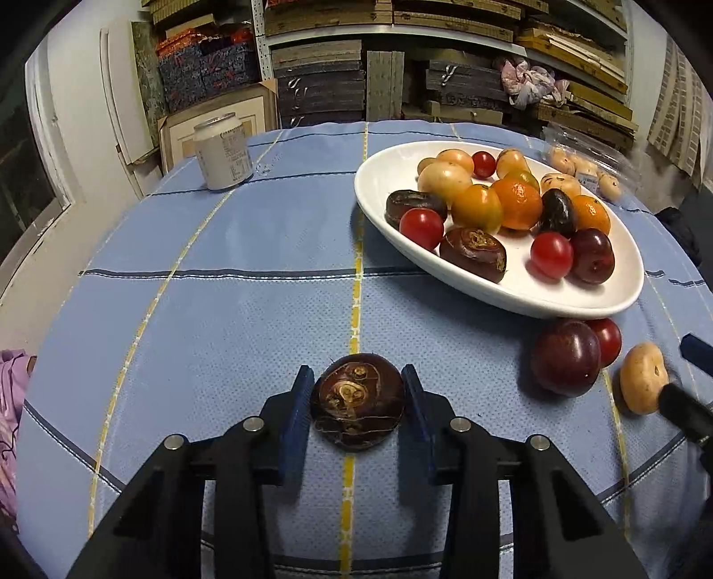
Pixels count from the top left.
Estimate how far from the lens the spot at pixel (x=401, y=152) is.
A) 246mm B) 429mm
A

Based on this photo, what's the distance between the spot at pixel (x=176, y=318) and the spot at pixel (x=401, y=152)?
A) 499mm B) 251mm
B

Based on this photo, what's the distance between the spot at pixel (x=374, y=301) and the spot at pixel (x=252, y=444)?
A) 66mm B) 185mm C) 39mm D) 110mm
D

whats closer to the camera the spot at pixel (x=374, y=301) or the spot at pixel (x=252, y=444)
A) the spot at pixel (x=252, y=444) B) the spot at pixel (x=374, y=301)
A

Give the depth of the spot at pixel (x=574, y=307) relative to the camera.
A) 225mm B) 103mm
B

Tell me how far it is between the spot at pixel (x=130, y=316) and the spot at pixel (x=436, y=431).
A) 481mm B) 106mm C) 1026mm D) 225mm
D

